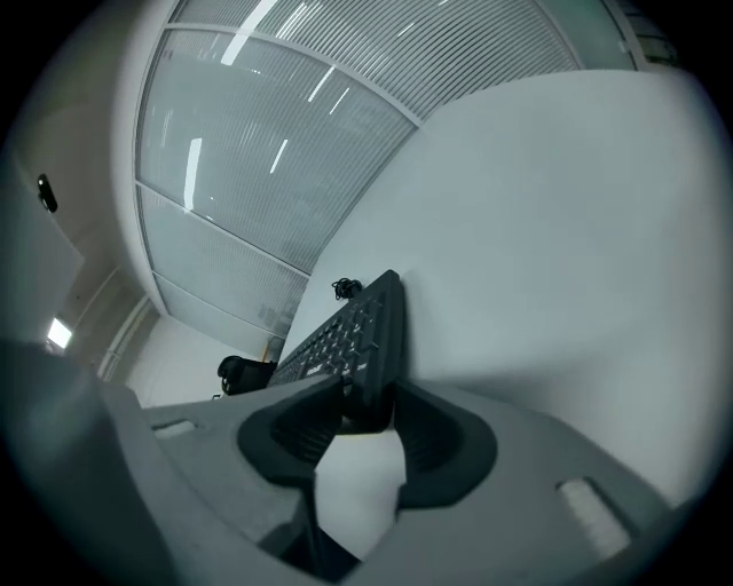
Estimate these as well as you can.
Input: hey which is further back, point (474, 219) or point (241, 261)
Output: point (241, 261)
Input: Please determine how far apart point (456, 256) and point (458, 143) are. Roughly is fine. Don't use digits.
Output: twenty-six centimetres
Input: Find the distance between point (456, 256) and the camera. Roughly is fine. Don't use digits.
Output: fifteen centimetres
